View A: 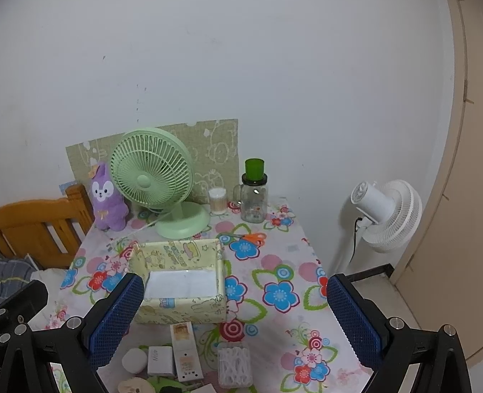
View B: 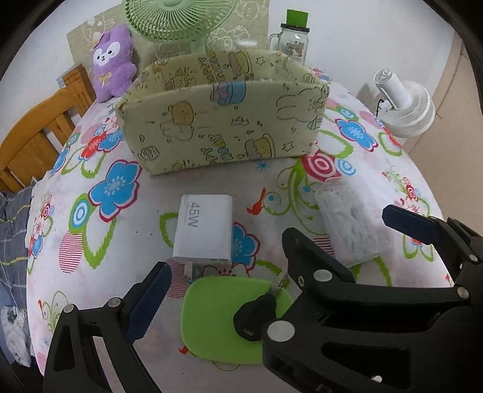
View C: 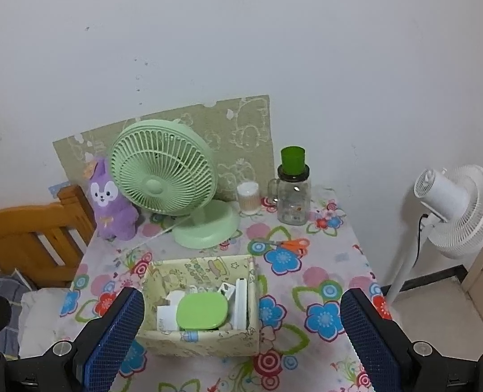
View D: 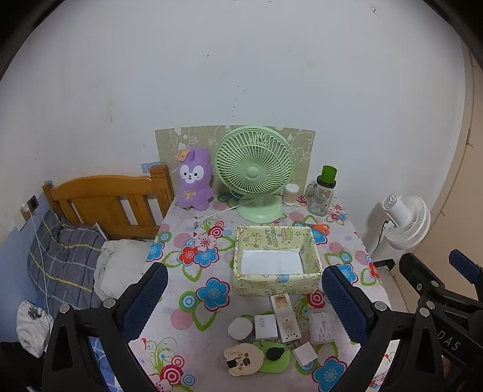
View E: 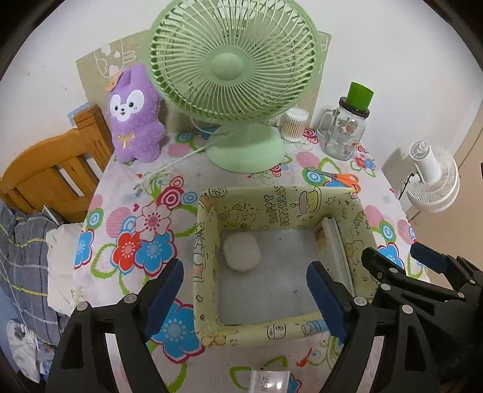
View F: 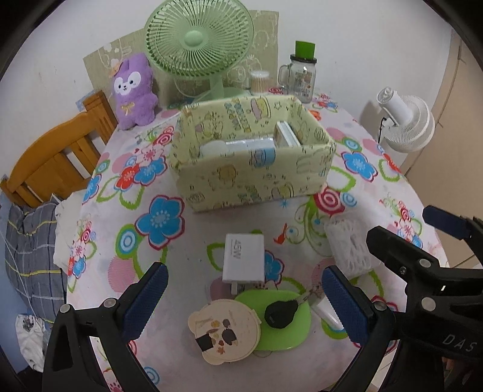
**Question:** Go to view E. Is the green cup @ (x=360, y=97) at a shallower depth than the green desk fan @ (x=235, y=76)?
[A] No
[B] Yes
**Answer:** A

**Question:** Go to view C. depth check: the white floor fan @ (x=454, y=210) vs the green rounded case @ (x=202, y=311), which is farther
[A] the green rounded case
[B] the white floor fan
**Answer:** B

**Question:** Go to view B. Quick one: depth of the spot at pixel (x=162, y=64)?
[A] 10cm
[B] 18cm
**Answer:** B

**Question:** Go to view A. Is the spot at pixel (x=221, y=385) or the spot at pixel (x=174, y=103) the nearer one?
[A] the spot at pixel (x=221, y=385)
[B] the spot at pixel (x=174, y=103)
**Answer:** A

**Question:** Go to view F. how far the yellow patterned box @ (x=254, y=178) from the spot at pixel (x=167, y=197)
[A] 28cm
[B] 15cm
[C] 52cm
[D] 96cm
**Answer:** B

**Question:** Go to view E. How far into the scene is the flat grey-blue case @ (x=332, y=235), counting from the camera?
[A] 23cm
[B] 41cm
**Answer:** A

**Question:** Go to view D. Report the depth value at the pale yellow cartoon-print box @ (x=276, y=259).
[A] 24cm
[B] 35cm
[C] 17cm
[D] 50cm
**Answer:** D

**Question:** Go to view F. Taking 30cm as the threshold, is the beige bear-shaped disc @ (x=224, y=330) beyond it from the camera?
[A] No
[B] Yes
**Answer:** A

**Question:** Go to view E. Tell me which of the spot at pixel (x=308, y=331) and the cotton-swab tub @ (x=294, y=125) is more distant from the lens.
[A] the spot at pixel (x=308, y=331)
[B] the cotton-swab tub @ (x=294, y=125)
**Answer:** B

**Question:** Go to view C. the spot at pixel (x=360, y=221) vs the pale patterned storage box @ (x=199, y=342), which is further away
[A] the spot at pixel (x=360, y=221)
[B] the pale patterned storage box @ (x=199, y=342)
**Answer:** A

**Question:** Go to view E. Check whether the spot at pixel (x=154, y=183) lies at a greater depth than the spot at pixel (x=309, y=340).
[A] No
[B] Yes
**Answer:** B

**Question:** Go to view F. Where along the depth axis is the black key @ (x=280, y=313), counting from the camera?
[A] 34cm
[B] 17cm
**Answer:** B

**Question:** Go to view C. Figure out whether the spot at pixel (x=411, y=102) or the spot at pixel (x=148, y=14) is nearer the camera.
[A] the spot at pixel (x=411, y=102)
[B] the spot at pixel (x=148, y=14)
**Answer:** B

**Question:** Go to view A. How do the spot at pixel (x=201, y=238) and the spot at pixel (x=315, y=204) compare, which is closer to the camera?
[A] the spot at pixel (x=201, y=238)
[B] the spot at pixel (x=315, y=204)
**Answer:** A

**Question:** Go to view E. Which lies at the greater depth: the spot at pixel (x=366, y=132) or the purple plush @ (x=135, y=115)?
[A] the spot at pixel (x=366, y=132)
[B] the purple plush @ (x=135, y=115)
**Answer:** A

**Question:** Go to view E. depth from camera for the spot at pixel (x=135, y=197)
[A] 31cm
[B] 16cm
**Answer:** A

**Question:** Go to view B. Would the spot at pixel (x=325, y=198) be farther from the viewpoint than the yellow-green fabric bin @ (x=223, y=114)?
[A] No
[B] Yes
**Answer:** B

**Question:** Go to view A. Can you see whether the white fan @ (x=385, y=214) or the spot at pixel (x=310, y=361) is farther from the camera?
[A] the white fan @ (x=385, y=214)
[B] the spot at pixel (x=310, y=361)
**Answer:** A

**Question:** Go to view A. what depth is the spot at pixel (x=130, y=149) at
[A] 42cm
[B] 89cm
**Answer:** A

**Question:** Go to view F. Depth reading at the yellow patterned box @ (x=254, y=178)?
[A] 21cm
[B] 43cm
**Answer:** A

